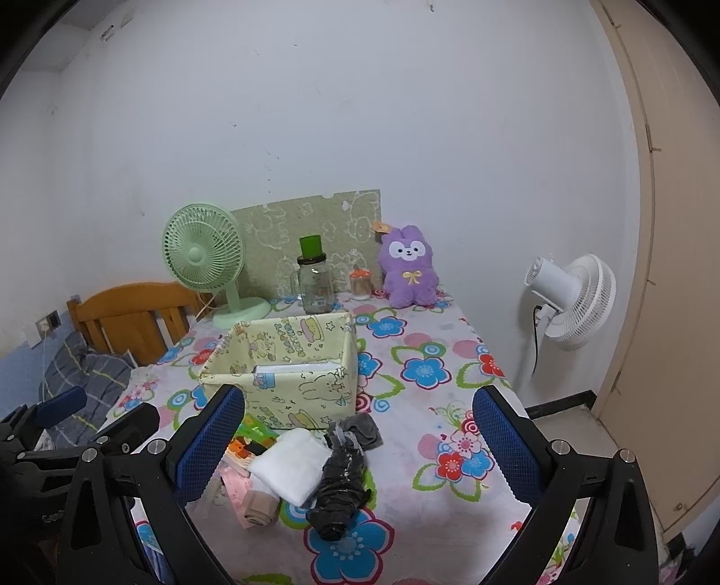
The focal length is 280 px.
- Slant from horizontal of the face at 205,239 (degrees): 88 deg
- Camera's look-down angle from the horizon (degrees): 21 deg
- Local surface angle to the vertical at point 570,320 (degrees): 25 deg
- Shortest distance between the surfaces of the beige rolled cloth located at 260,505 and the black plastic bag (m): 0.039 metres
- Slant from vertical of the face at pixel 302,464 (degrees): 66 deg
